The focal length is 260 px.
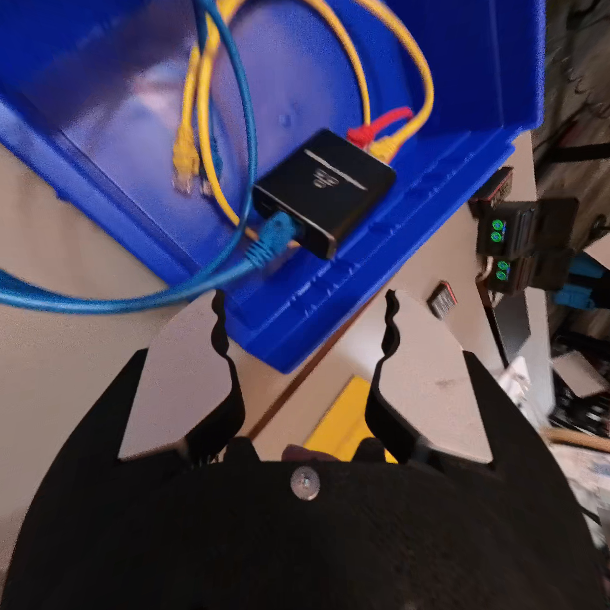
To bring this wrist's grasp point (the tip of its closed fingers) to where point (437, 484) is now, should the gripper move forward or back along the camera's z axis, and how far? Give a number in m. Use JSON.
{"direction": "back", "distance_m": 0.095}

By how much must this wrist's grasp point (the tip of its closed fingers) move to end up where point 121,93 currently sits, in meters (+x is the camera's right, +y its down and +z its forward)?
(-0.113, -0.122, 0.012)

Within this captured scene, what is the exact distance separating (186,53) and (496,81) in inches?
8.97

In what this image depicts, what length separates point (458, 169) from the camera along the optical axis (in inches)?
8.26

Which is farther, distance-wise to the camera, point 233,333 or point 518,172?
point 518,172

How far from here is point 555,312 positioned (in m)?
2.727

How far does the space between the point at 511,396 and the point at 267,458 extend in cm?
73.9

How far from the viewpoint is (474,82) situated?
207 millimetres

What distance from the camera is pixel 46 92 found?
0.469 ft

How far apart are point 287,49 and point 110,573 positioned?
0.278m

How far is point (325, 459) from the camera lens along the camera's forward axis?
279mm

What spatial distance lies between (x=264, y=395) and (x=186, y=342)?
0.749ft

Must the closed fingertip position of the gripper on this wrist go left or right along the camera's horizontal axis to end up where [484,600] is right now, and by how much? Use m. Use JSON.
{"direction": "right", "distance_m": 0.026}

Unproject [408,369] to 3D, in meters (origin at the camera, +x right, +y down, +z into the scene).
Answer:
(0.032, 0.020, 0.080)

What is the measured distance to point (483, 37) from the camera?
18.6cm

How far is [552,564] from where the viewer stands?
43mm

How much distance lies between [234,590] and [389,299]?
4.11 inches

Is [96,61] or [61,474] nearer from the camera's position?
[61,474]

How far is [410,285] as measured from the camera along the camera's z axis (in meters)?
0.360

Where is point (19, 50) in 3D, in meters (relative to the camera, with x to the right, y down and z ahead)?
(-0.136, -0.122, 0.122)

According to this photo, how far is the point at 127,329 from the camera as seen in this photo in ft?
0.677

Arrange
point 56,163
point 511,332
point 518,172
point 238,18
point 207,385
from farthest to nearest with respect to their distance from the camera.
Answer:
point 511,332
point 518,172
point 238,18
point 56,163
point 207,385

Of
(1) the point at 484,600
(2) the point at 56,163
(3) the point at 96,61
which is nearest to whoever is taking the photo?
(1) the point at 484,600

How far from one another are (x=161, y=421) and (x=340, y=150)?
0.155 meters

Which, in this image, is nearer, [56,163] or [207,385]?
[207,385]

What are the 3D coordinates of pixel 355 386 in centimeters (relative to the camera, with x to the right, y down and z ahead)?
(6.9, 11.3, 35.4)

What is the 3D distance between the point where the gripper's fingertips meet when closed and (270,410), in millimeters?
221
